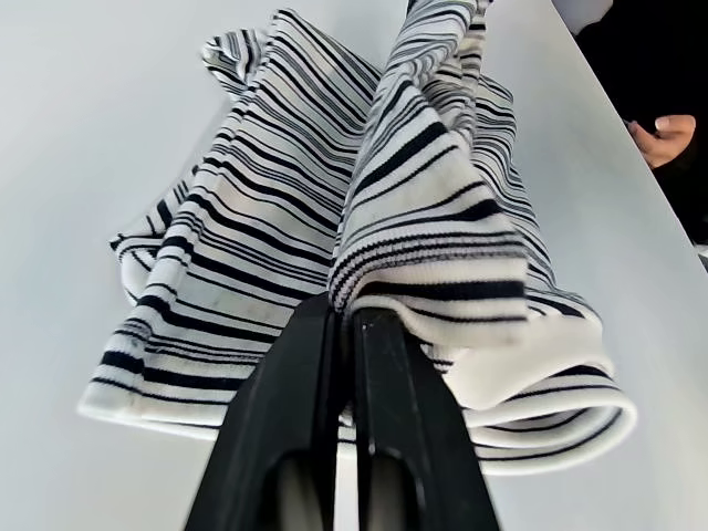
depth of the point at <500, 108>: 0.29 m
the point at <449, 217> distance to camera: 0.08 m
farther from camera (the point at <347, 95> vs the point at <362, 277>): The point at <347, 95>
